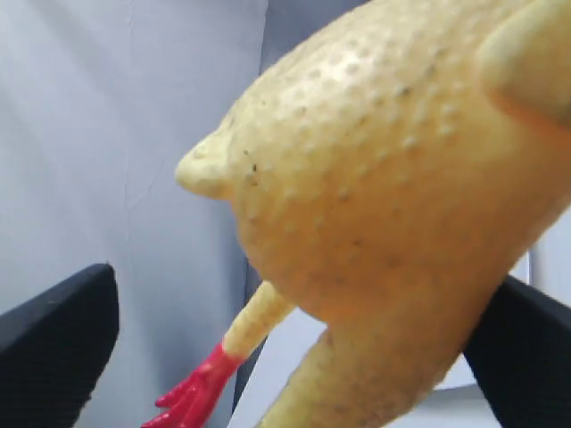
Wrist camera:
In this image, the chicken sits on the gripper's right.
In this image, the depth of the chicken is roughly 7cm.
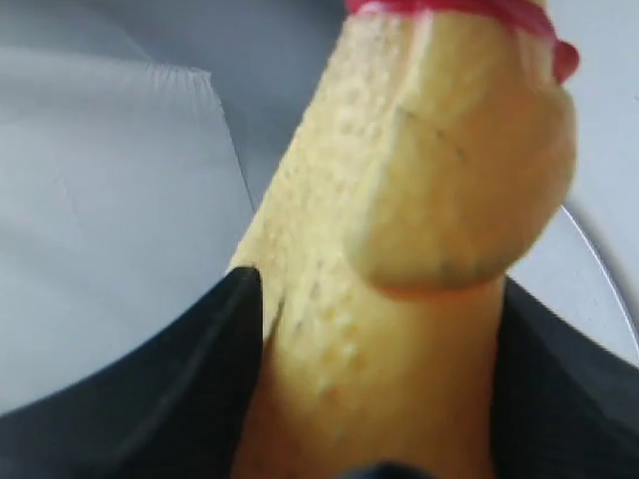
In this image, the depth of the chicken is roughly 9cm.
